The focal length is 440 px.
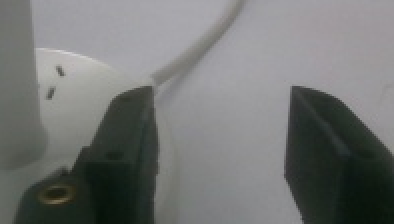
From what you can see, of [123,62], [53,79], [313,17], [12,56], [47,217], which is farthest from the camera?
[313,17]

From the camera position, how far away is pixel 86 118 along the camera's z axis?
0.163 metres

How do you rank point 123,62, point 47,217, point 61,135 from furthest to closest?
point 123,62 → point 61,135 → point 47,217

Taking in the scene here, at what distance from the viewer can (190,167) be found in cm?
19.3

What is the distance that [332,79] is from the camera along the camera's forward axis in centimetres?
26.0

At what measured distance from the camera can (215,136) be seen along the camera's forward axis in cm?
20.9

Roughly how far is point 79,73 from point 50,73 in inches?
0.45

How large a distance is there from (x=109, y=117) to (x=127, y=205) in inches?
0.85

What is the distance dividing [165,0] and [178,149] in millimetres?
131

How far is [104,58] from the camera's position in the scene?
23.8cm

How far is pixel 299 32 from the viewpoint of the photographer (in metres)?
0.291

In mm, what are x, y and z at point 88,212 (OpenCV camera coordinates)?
(-17, 15, 66)

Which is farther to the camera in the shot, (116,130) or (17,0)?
(17,0)

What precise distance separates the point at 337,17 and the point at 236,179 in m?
0.179

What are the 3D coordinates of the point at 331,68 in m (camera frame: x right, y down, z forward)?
(0.081, -0.026, 0.268)

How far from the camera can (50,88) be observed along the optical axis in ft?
0.560

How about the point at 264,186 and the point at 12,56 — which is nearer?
the point at 12,56

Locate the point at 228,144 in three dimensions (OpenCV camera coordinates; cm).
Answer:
(1.5, 1.5, 20.7)

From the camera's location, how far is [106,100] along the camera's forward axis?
0.171 metres

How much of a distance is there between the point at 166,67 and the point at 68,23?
2.93 inches

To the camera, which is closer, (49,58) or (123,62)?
(49,58)

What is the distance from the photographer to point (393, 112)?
24.6cm

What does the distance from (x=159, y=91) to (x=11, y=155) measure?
99mm
